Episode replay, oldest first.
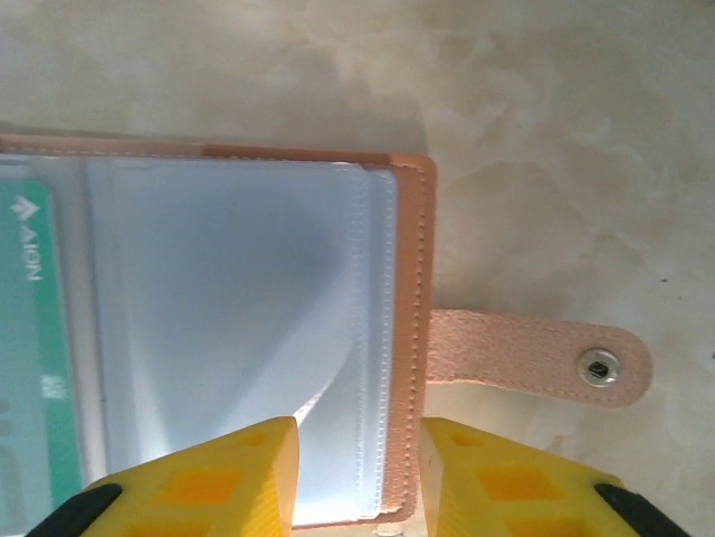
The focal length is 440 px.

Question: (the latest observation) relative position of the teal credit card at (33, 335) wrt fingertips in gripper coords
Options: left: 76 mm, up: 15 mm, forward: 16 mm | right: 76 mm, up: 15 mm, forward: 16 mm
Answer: left: 76 mm, up: 15 mm, forward: 16 mm

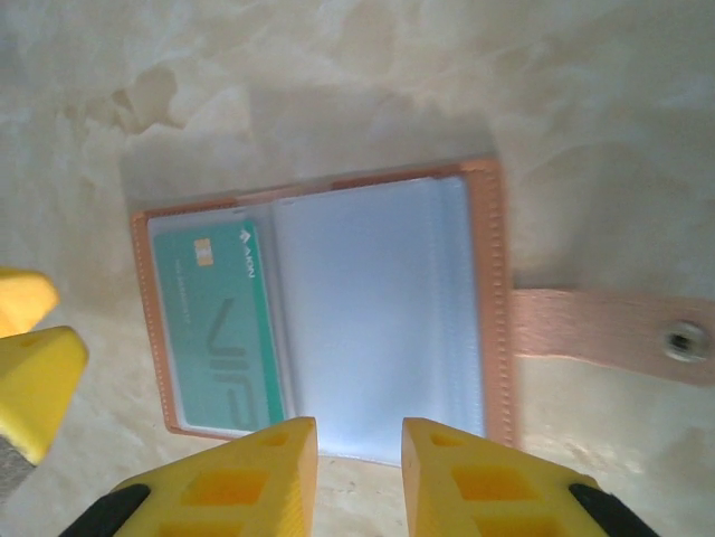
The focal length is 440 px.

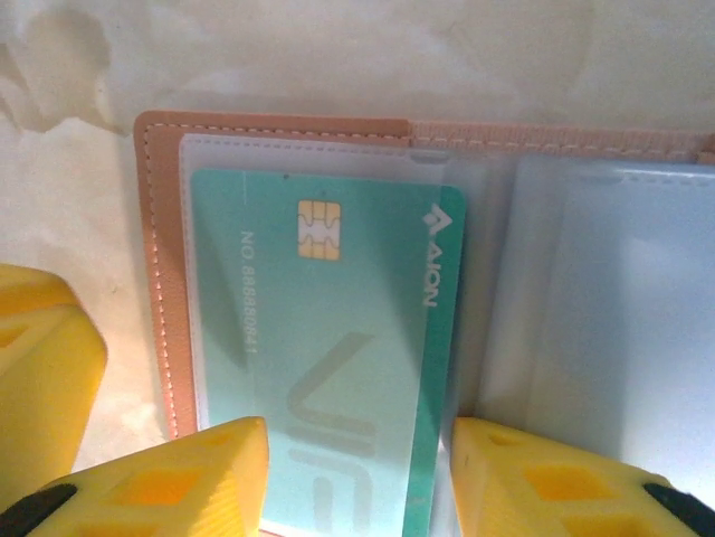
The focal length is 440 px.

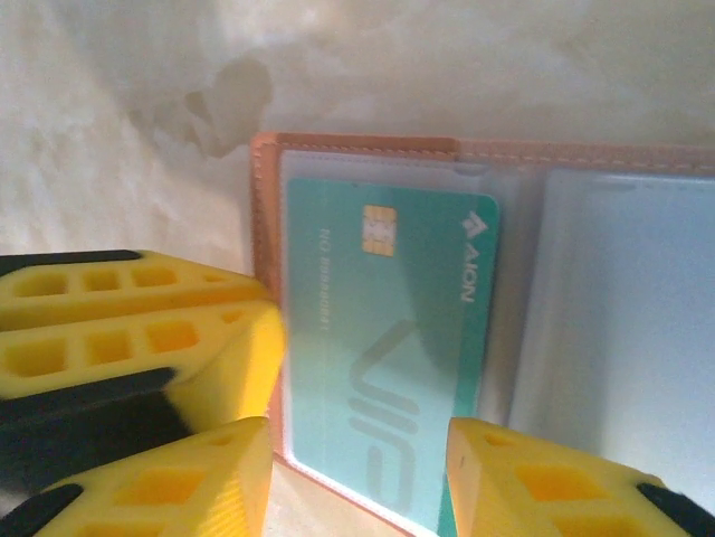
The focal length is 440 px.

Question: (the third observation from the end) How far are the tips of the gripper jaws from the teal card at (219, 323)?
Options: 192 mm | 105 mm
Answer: 105 mm

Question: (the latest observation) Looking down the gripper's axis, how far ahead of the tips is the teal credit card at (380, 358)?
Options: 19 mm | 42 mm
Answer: 19 mm

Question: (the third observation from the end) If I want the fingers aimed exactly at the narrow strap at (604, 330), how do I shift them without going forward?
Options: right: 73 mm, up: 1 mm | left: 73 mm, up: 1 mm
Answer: right: 73 mm, up: 1 mm

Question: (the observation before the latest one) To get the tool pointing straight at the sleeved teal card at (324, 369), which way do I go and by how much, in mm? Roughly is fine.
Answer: Left: 8 mm, up: 14 mm.

